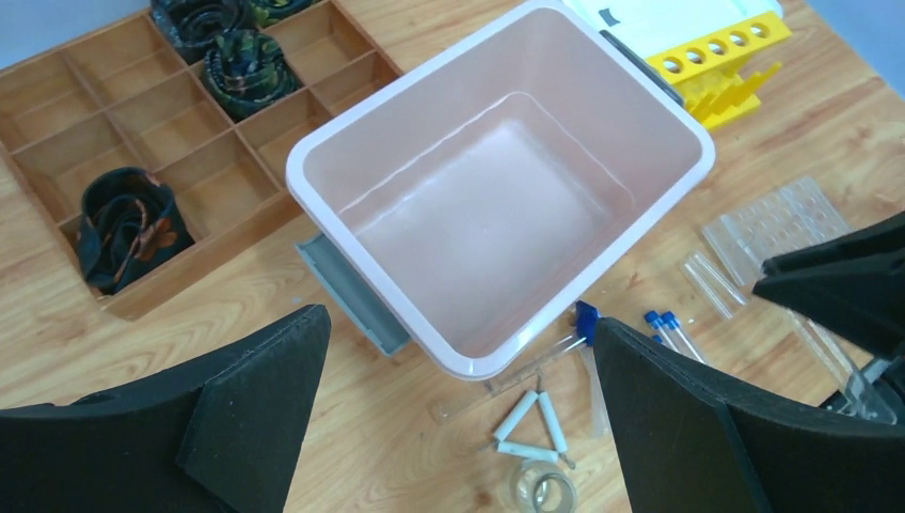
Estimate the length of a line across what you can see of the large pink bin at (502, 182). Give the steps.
Physical size: about 21.1 cm
Opposite edges: (407, 73), (599, 276)
Size in pixels = sqrt((599 - 407)^2 + (276 - 73)^2) = 279 px
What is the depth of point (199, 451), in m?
0.078
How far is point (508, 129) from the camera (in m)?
0.522
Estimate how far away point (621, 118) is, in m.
0.416
